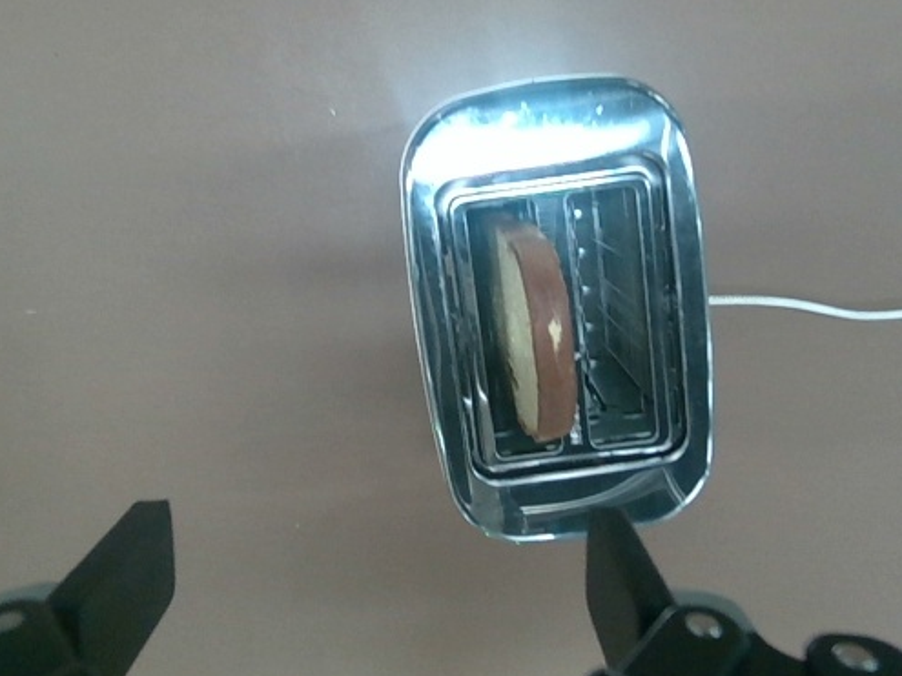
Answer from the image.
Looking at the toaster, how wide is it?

Just about 155 mm.

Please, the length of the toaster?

About 246 mm.

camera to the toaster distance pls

The camera is 439 mm from the toaster.

